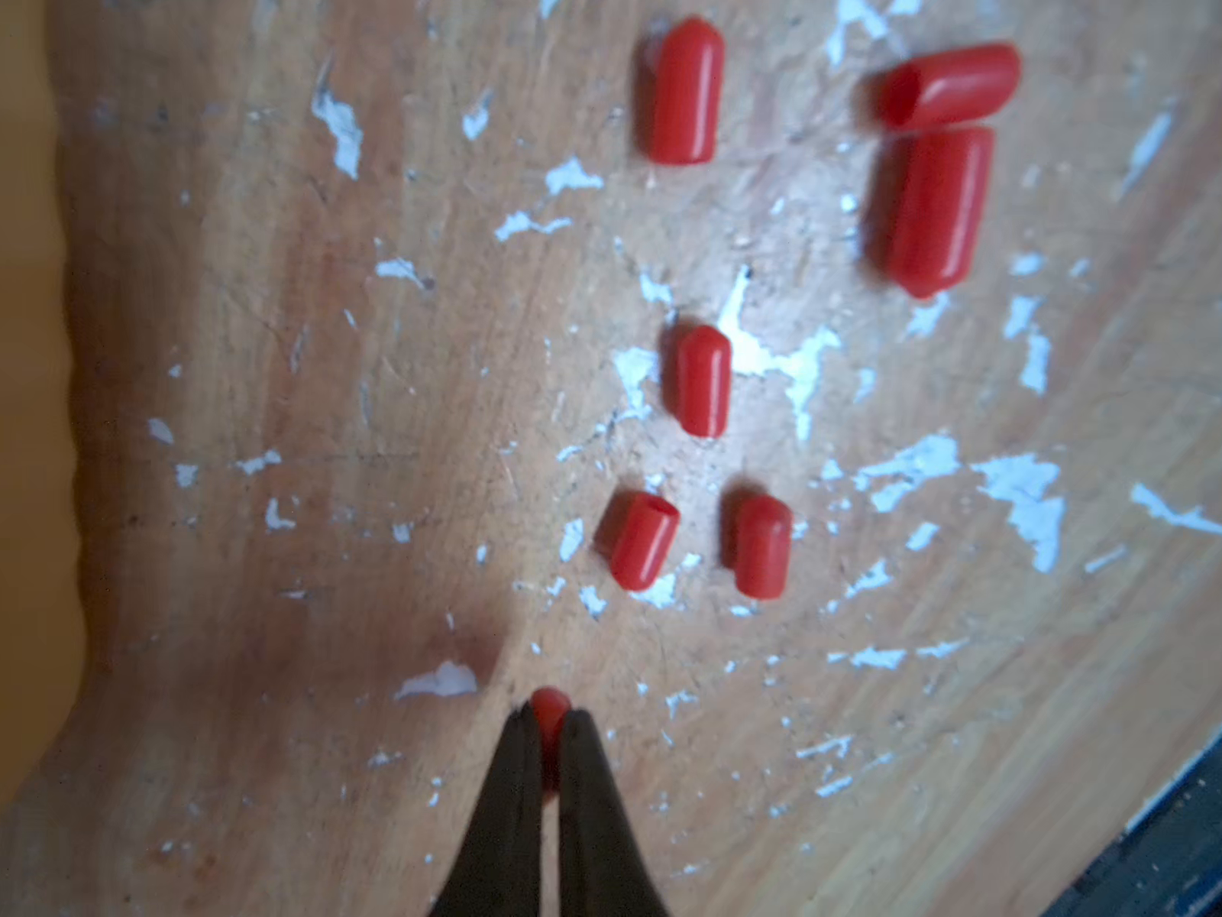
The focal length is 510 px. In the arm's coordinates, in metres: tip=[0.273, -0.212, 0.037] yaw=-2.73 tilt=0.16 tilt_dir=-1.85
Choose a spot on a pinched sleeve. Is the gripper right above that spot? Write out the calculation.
Pinched sleeve: at (549, 705)
Going straight down, the gripper lands at: (540, 720)
Offset right in the picture ≈ 0.002 m
Offset up in the picture ≈ 0.002 m
Picture right, in the arm's axes = (cos(yaw), sin(yaw)) = (cos(-2.73), sin(-2.73)) = (-0.916, -0.400)
Picture up, in the arm's axes = (-sin(yaw), cos(yaw)) = (0.400, -0.916)
Move = offset right × picture right + offset up × picture up = 0.002 × (-0.916, -0.400) + 0.002 × (0.400, -0.916) = (-0.001, -0.003) m
Target = tip + move = (0.273, -0.212) + (-0.001, -0.003) = (0.272, -0.215) m
Distance to move = √((-0.001)² + (-0.003)²) = 0.003 m
Lined up (within 0.02 m)? 0.003 < 0.02, so yes
